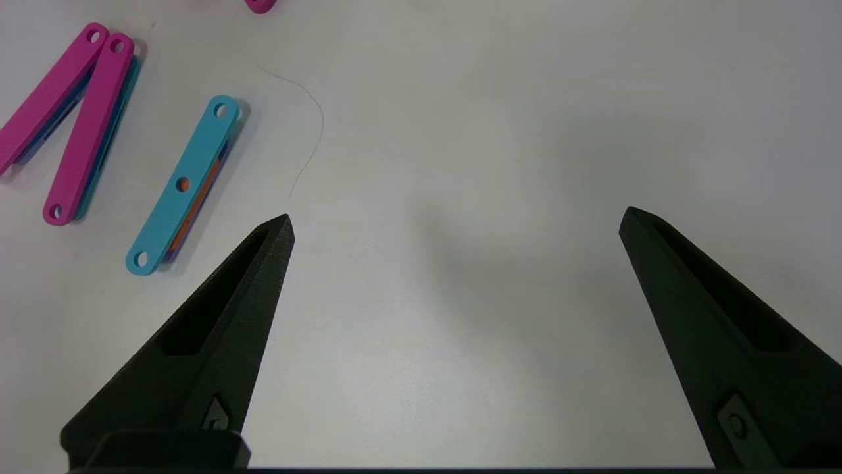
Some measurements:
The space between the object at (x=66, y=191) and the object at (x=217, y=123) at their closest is 50 mm.
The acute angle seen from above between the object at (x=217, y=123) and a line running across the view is 63°.
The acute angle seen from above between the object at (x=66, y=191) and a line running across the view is 73°.
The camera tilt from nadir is 12°.
